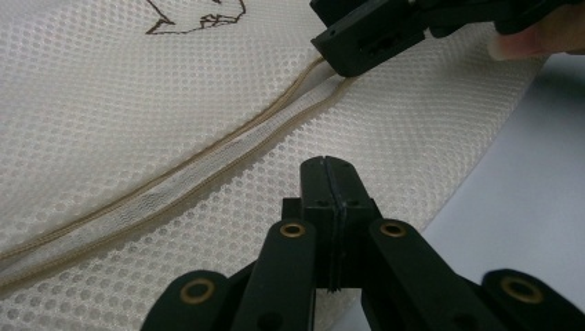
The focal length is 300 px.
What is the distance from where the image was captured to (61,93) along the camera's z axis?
130mm

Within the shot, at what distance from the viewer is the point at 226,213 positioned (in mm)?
111

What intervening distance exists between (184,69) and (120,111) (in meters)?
0.034

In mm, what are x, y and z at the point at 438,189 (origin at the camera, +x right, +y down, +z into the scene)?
(59, 10, 121)

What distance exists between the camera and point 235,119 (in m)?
0.126

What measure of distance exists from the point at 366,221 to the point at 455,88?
0.356 ft

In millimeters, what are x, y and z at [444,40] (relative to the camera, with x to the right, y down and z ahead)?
(81, -67, 159)

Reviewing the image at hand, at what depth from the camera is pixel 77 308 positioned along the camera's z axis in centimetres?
8.9

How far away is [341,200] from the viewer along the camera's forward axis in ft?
0.248

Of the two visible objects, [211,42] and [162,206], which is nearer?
[162,206]

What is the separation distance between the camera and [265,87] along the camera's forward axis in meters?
0.136

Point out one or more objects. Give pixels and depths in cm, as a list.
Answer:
- zipper (207,159): 11.6 cm

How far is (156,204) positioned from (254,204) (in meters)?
0.035

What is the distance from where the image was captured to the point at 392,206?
0.116 meters

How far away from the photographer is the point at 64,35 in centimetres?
14.8

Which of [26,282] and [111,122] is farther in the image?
[111,122]

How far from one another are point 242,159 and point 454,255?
0.092 metres
